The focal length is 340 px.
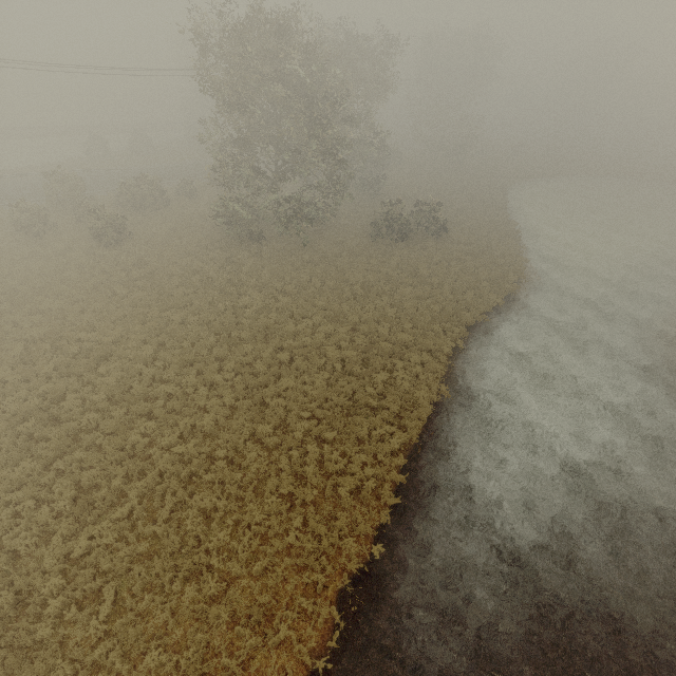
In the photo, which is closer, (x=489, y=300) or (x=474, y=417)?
(x=474, y=417)

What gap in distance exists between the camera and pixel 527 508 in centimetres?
1265

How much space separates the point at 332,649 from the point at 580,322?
2321 cm

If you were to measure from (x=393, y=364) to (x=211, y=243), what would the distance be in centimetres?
1884

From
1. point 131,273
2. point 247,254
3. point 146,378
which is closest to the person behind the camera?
point 146,378

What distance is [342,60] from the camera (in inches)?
1132

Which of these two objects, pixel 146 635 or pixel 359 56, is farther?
pixel 359 56

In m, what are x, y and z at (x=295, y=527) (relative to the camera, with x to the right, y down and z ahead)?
(-1.46, 6.47, 11.53)

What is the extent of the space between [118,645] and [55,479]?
6.24 meters

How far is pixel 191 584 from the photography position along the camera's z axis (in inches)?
385

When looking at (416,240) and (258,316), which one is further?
(416,240)

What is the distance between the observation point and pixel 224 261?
82.6 feet

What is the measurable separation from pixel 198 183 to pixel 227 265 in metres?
22.2

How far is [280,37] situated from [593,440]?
28.0 metres

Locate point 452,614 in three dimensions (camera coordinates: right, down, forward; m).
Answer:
(3.40, 8.18, 10.02)

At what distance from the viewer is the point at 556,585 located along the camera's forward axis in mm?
10734

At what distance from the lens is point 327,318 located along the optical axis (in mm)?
20516

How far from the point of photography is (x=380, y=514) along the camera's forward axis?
39.3 ft

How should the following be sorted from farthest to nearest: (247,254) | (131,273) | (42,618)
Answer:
(247,254)
(131,273)
(42,618)

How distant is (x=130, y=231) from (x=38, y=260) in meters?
6.34

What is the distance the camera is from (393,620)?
9.80 metres
